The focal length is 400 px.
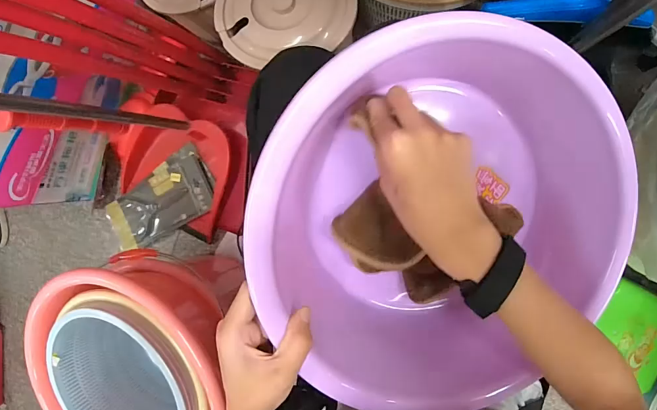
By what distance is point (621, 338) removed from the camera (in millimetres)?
533

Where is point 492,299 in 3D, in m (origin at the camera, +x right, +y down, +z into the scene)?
(0.118, 0.066, 0.265)

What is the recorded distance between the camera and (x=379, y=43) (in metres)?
0.23

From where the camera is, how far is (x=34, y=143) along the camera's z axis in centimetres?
56.2

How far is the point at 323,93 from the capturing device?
0.24 m

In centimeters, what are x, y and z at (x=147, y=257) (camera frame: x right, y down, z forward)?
(-26.6, 7.4, 54.7)

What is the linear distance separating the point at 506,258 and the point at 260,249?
0.567 ft

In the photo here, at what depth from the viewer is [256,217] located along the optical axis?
0.25m

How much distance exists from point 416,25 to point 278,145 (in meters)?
0.11

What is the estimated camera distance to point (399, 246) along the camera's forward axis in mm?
354

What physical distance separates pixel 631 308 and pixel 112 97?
112.7 centimetres

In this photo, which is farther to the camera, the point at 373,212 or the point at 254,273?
the point at 373,212

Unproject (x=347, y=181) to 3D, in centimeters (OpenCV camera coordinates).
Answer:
(1.8, -2.2, 37.9)

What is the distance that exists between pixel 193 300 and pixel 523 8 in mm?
606

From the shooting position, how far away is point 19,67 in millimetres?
438

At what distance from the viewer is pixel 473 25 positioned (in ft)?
0.74

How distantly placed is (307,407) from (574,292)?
27.1 cm

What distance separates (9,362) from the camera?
0.90m

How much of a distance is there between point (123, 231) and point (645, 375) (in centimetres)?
112.0
